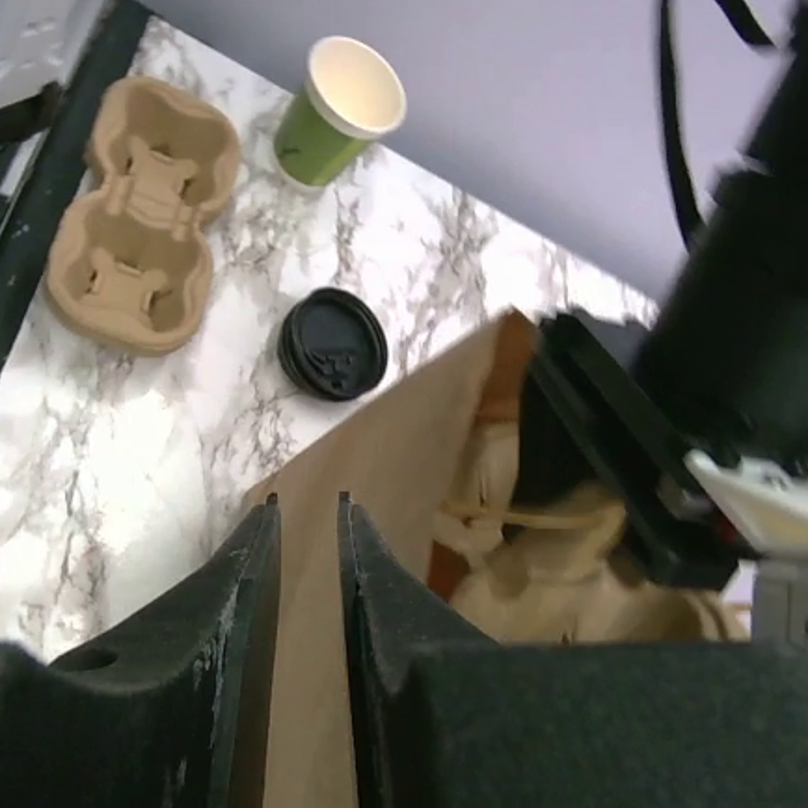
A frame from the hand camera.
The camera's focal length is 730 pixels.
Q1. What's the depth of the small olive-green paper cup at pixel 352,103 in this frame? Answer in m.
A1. Roughly 0.586m.

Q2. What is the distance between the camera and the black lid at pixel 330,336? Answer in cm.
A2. Roughly 60.2cm from the viewpoint.

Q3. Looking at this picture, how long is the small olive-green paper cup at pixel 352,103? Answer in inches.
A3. My estimate is 4.7in.

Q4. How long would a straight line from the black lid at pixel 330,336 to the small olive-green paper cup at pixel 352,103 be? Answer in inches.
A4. 7.4in

